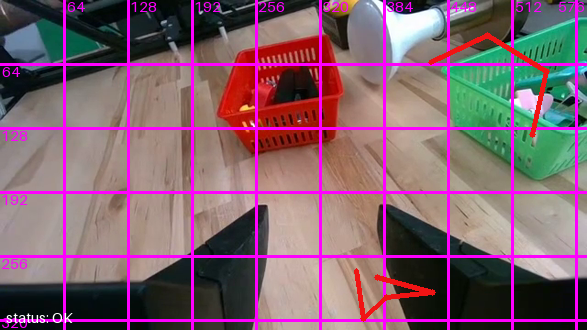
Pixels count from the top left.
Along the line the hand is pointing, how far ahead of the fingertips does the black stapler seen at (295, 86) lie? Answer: 25.3 centimeters
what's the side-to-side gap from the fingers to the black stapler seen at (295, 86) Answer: 1.4 centimeters to the left
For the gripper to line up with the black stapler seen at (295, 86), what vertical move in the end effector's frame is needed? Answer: 2.0 centimeters up
